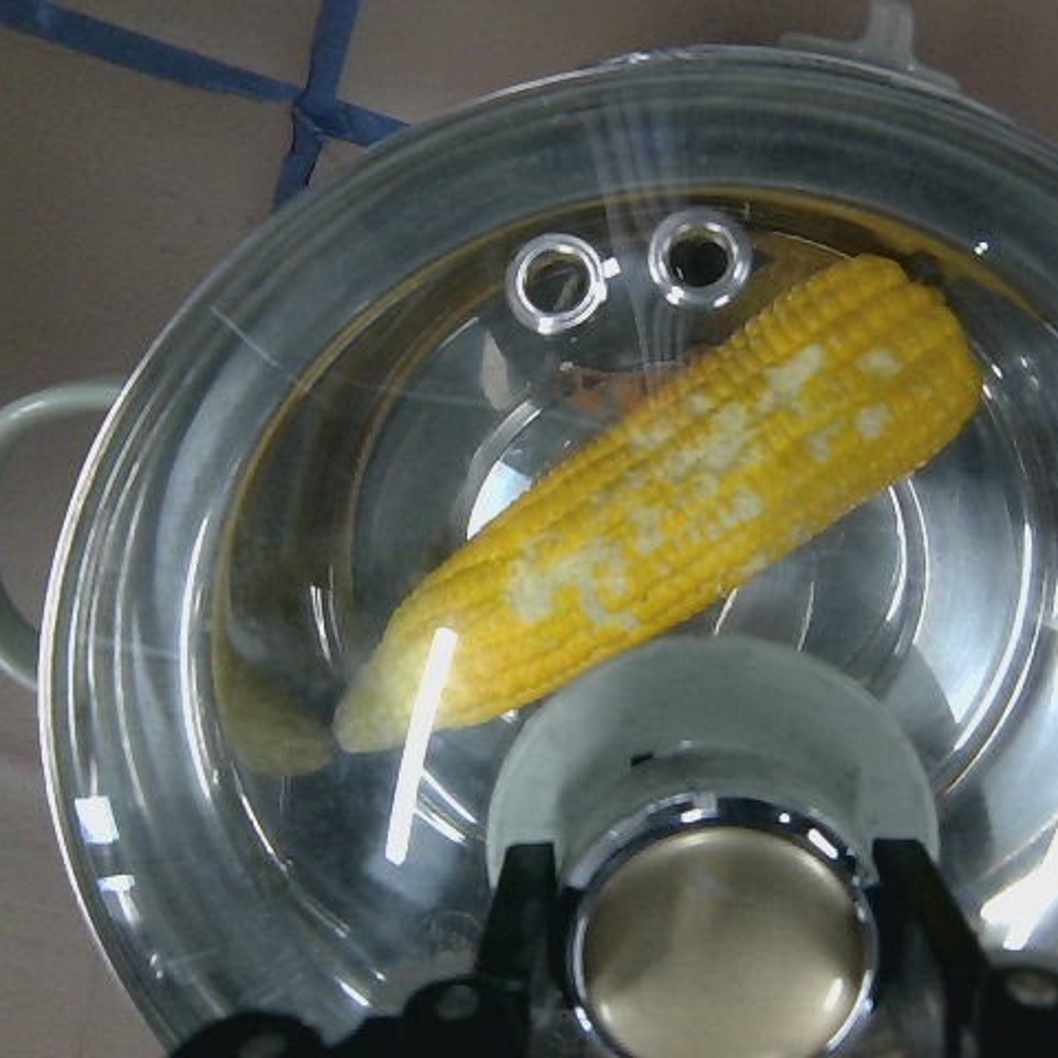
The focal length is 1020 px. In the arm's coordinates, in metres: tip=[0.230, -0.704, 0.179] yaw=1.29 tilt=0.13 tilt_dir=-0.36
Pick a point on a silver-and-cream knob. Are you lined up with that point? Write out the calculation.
Silver-and-cream knob: pixel (721, 937)
Spot straight below the gripper: (715, 905)
Error right in the picture ≈ 0.000 m
Error up in the picture ≈ 0.008 m (measured parallel to the ground, though from here the point appears below the landing spot)
Picture right, in the arm's axes = (cos(yaw), sin(yaw)) = (cos(1.29), sin(1.29)) = (0.277, 0.961)
Picture up, in the arm's axes = (-sin(yaw), cos(yaw)) = (-0.961, 0.277)
Move = error right * picture right + error up * picture up = 0.000 * (0.277, 0.961) + 0.008 * (-0.961, 0.277) = (-0.008, 0.002) m
Target = tip + move = (0.230, -0.704) + (-0.008, 0.002) = (0.222, -0.702) m
Length of the move = sqrt((-0.008)^2 + 0.002^2) = 0.008 m
Lined up (within 0.02 m)? 0.008 < 0.02, so yes
